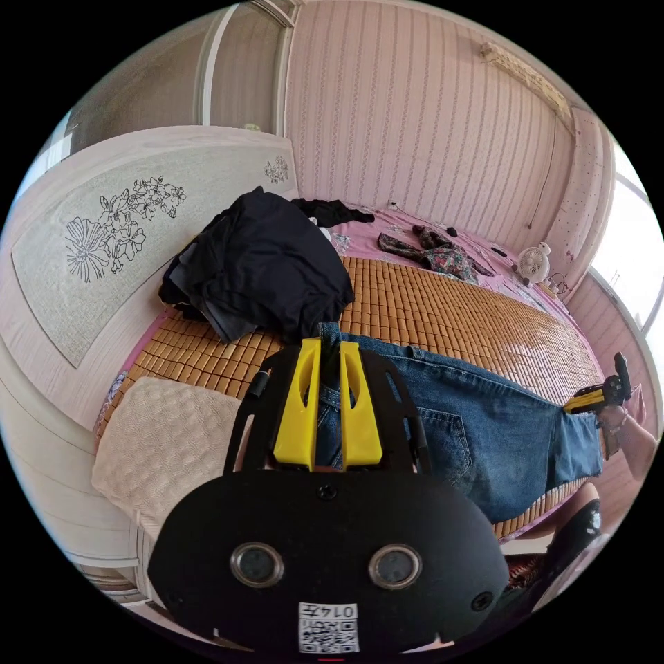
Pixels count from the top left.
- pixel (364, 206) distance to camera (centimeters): 149.4
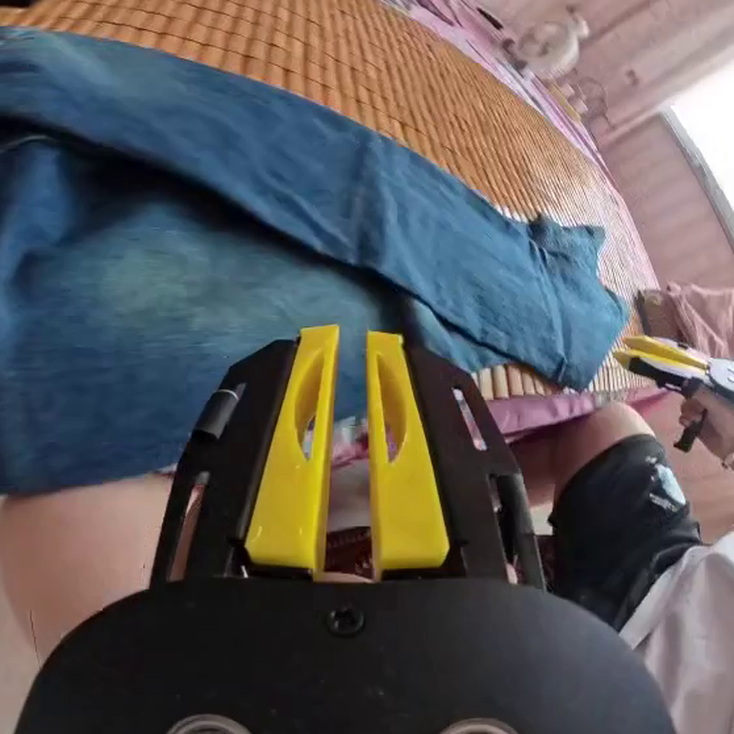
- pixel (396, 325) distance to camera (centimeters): 31.8
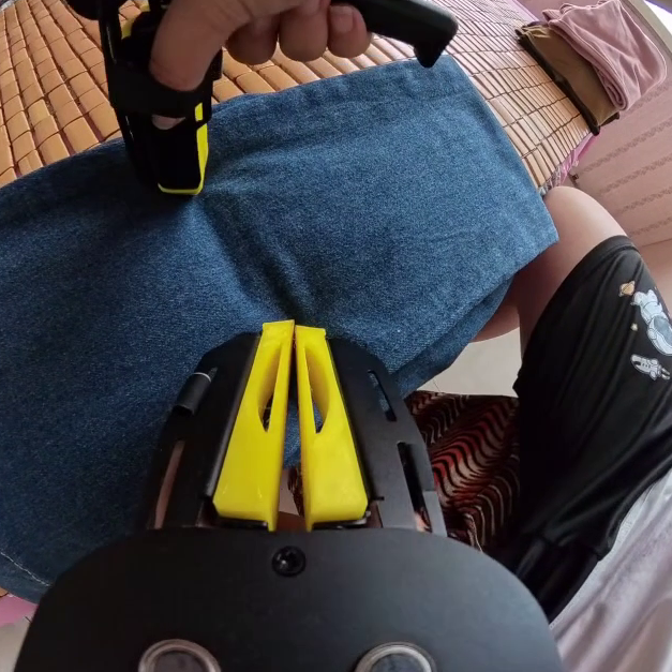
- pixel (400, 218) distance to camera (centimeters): 20.4
